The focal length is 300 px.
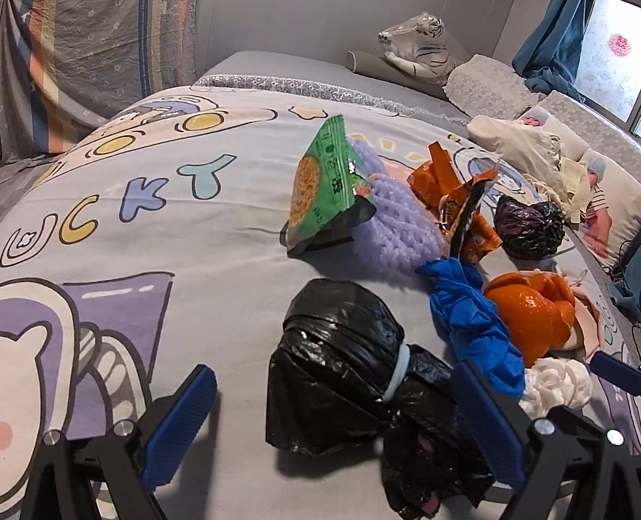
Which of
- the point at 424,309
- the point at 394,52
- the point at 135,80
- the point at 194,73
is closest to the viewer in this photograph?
the point at 424,309

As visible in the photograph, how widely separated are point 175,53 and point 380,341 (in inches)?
71.26

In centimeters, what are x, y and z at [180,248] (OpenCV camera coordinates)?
(-8.7, -0.8, 16.9)

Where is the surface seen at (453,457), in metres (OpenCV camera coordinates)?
(0.052, 0.077, 0.088)

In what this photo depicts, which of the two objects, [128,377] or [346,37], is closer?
[128,377]

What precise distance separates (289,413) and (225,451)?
38 mm

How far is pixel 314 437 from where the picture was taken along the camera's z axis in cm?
9.0

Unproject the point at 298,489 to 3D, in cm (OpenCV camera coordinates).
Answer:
(-1.0, 9.1, 9.2)

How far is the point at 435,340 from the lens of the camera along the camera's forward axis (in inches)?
6.29

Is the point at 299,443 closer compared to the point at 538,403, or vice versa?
the point at 299,443

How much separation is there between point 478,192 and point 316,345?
0.461 feet

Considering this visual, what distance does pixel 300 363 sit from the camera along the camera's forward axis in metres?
0.096

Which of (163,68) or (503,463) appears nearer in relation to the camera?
(503,463)

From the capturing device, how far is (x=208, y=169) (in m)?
0.234

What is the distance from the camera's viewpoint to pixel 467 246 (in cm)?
19.8

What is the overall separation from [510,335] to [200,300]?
0.595ft

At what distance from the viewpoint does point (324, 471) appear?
0.098 m

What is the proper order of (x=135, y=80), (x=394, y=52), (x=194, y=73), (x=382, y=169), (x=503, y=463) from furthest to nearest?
(x=394, y=52), (x=194, y=73), (x=135, y=80), (x=382, y=169), (x=503, y=463)

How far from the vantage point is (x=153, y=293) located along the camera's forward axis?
0.143m

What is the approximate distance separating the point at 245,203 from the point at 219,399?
5.55 inches

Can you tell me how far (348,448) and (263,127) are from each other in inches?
12.51

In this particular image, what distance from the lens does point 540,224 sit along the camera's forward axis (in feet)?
0.717

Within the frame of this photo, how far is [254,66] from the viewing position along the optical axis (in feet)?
3.989
